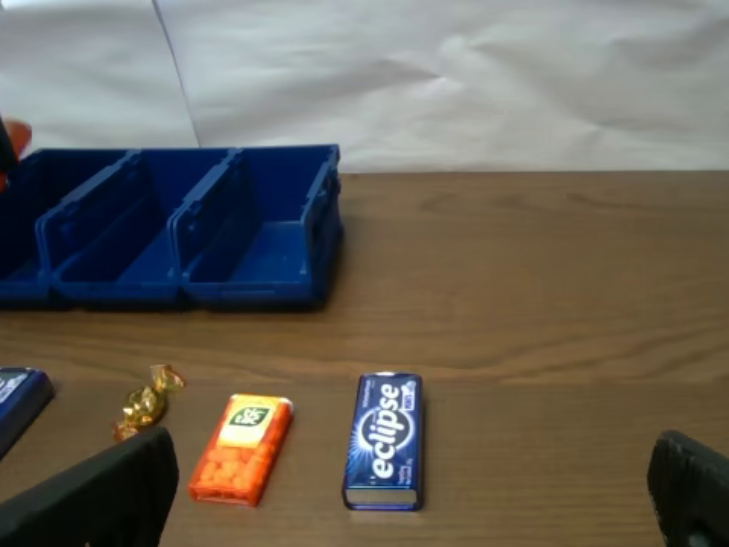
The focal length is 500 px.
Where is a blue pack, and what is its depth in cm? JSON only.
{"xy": [381, 480], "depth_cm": 24.9}
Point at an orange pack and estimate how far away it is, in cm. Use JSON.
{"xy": [233, 470], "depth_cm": 26.4}
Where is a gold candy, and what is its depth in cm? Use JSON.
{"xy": [145, 407], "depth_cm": 30.6}
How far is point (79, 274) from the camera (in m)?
0.388
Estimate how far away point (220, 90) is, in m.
0.559
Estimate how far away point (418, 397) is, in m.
0.292
